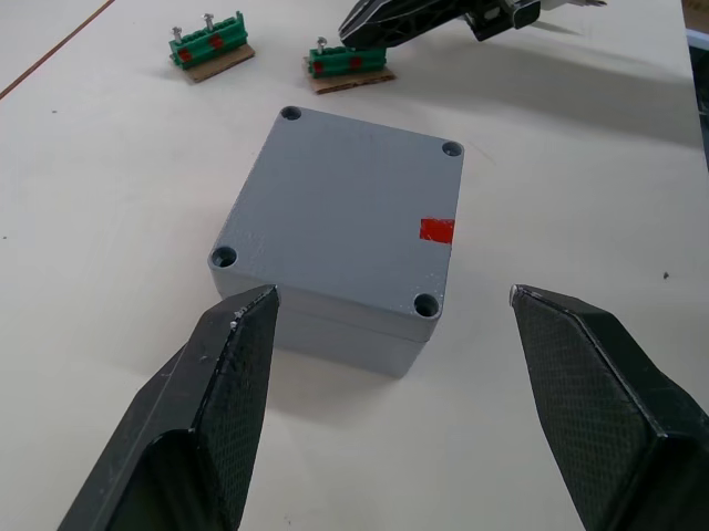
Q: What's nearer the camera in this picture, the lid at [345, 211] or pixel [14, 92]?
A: the lid at [345, 211]
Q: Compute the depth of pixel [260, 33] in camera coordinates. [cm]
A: 28.3 cm
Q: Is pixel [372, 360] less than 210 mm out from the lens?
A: yes
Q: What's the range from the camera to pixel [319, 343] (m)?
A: 0.159 m
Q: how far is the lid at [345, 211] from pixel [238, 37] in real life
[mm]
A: 180 mm
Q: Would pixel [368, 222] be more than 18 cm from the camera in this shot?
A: no
